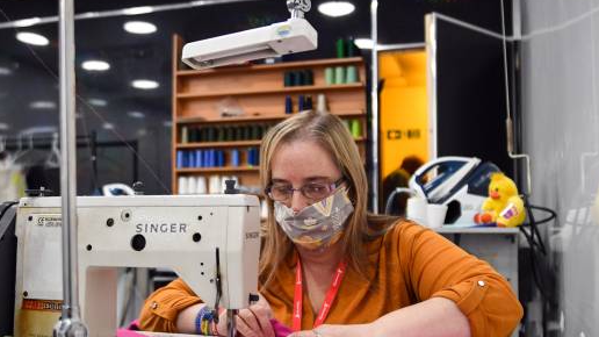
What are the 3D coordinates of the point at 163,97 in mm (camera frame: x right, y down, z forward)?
(-1174, -613, 5078)

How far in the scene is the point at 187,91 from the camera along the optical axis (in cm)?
498

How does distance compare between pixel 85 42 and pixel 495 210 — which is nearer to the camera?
pixel 495 210

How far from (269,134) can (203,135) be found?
132 inches

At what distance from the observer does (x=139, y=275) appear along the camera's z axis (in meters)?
3.76

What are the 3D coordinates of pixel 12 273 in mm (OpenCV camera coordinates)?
(-615, 225, 1230)

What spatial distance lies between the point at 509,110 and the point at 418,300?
2.72 m

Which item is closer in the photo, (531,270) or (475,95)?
(531,270)

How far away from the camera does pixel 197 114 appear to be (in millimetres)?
4955

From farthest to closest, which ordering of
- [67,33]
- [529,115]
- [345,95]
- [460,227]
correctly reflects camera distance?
[345,95] → [529,115] → [460,227] → [67,33]

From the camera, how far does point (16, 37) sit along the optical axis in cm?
544

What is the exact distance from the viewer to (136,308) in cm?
399

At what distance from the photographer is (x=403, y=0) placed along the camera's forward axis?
15.1 ft

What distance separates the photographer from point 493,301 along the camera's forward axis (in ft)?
3.87

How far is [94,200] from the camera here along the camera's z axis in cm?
119

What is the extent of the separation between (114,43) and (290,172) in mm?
4235

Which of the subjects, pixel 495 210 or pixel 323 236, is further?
pixel 495 210

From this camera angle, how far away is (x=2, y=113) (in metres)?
5.44

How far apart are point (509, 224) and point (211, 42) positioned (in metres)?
1.92

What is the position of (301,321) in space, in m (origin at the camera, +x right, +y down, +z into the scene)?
(0.00, 0.37, 1.45)

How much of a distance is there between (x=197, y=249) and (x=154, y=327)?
414 mm

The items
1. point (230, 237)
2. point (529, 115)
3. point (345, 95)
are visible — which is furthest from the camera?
point (345, 95)

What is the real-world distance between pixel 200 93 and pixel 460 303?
3.91 meters
